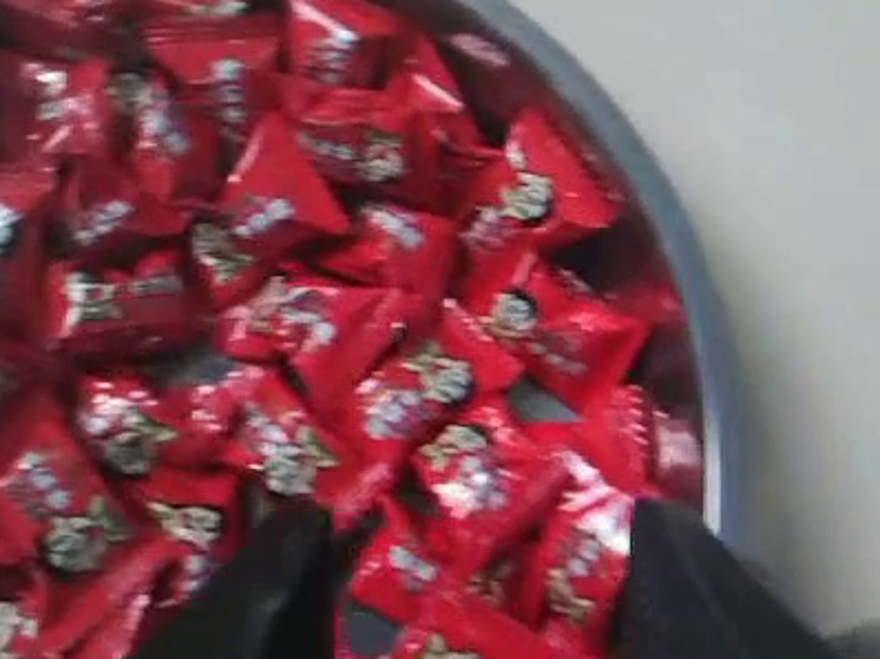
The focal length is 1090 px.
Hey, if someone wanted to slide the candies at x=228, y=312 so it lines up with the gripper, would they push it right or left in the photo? right
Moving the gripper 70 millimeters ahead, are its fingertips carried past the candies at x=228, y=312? nope
